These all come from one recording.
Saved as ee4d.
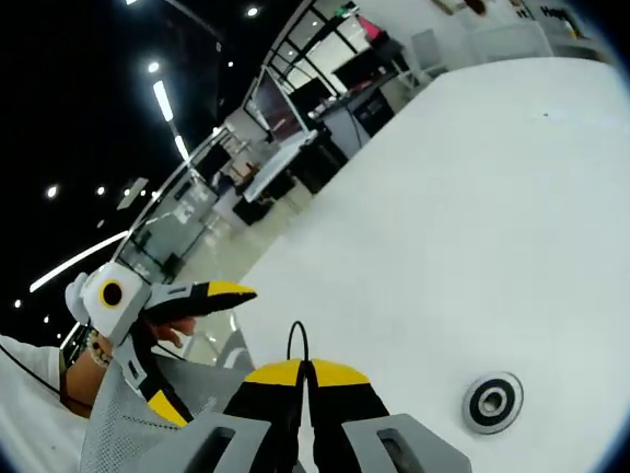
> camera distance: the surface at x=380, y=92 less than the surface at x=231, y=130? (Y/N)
Y
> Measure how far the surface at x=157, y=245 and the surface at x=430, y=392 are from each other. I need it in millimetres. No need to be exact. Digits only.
5721
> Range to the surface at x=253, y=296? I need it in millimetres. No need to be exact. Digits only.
205
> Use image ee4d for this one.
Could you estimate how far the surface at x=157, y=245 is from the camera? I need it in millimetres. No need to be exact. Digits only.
4477
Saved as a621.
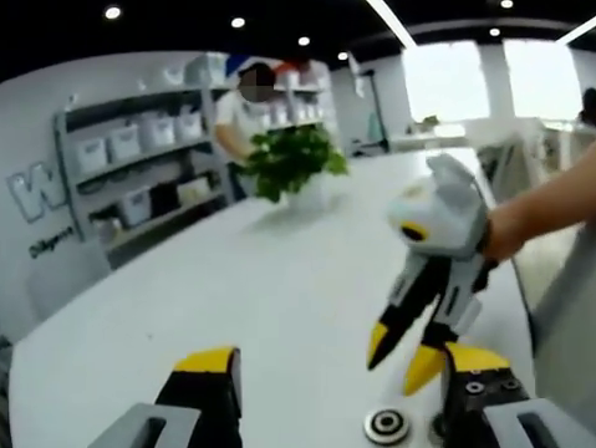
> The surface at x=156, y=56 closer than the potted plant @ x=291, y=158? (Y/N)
N
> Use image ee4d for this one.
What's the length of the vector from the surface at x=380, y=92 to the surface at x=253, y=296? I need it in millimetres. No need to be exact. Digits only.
2274
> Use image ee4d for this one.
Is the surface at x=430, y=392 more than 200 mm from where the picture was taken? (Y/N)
N
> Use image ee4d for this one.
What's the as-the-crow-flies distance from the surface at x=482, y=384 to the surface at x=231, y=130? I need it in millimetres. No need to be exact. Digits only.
5934
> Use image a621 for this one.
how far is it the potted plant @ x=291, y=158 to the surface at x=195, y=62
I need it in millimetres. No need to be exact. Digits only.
2318
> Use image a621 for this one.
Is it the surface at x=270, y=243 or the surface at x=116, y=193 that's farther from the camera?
surface at x=116, y=193
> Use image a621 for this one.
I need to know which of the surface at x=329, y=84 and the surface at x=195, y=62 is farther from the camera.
surface at x=329, y=84
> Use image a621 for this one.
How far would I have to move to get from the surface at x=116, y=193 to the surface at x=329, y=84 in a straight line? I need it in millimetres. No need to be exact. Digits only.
3946
